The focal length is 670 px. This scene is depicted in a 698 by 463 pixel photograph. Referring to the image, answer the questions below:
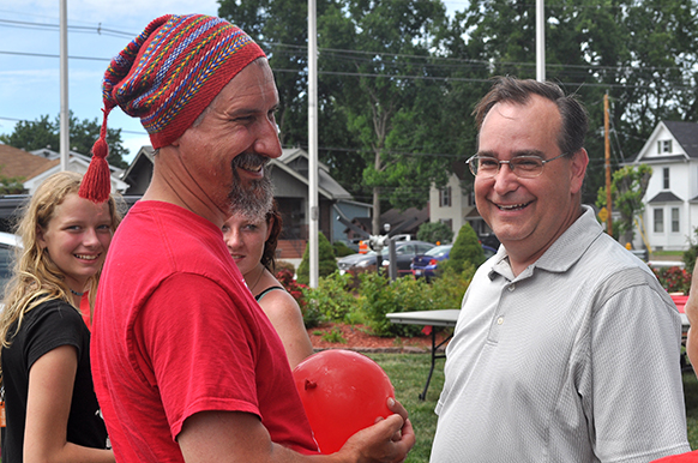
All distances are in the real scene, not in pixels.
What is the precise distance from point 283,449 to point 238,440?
14 centimetres

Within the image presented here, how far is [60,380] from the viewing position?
226 centimetres

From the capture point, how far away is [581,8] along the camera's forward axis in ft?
161

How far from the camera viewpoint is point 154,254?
149 centimetres

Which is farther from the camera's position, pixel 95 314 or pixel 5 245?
pixel 5 245

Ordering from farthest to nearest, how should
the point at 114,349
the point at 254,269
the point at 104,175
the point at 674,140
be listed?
the point at 674,140 → the point at 254,269 → the point at 104,175 → the point at 114,349

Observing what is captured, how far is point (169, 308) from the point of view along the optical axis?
1400mm

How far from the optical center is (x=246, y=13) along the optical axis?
198 ft

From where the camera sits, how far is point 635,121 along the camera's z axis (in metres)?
58.5

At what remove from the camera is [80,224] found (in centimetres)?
280

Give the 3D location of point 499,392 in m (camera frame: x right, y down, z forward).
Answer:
(0.55, 0.59, 2.47)

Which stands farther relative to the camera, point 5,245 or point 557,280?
point 5,245

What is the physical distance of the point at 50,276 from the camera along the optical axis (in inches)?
104

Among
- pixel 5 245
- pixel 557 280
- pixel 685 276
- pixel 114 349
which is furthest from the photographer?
pixel 685 276

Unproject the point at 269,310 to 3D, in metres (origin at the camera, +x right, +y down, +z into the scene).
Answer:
(-0.34, 0.33, 2.85)

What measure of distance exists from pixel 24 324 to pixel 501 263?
6.25ft

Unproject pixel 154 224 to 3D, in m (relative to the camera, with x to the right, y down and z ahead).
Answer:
(-0.47, -0.02, 1.60)

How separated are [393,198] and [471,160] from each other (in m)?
52.3

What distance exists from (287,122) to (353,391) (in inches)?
2318

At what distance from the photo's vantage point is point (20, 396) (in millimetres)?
2416

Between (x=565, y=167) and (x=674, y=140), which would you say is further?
(x=674, y=140)

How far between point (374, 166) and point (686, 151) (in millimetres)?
24386

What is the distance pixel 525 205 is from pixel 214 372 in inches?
68.4
